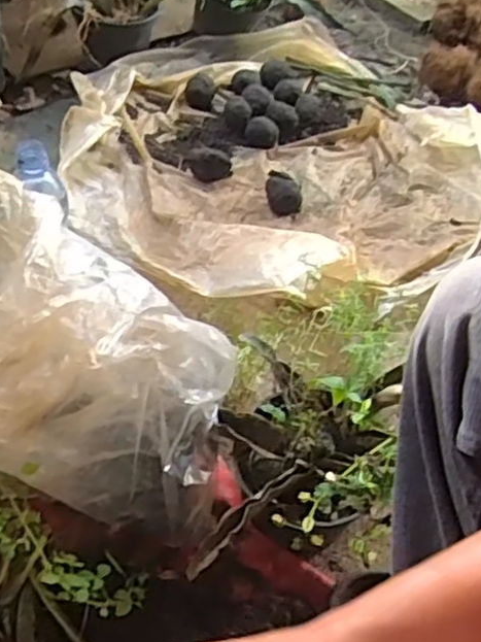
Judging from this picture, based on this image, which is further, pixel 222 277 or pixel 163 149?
pixel 163 149

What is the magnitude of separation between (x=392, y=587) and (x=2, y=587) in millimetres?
454

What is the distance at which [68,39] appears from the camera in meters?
1.307

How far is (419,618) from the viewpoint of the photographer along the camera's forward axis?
0.325 metres

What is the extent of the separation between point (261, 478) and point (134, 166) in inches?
24.23

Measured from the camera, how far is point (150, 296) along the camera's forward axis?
567mm

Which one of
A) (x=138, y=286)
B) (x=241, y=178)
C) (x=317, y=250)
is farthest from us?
(x=241, y=178)

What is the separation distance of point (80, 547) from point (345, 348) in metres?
0.332

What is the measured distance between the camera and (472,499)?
43.6 centimetres

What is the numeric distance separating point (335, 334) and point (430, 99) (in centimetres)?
76.8

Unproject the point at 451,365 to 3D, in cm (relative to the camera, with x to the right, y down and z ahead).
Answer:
(13.1, 2.8, 43.3)

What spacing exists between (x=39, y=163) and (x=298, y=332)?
323mm

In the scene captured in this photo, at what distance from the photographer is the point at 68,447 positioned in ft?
1.985

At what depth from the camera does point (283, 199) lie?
1049 millimetres

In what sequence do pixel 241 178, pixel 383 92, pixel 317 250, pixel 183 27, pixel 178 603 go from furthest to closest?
1. pixel 183 27
2. pixel 383 92
3. pixel 241 178
4. pixel 317 250
5. pixel 178 603

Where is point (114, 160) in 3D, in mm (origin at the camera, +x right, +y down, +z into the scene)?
(-196, -251, 1105)

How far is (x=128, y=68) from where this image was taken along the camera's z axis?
1.214m

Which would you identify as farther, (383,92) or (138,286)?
(383,92)

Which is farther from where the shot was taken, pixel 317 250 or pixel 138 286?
pixel 317 250

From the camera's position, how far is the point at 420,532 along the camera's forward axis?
1.709ft

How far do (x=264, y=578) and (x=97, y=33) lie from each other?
89.2cm

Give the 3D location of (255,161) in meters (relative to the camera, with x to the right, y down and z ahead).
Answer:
(0.025, -0.254, 1.125)

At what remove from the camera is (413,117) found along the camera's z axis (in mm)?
1222
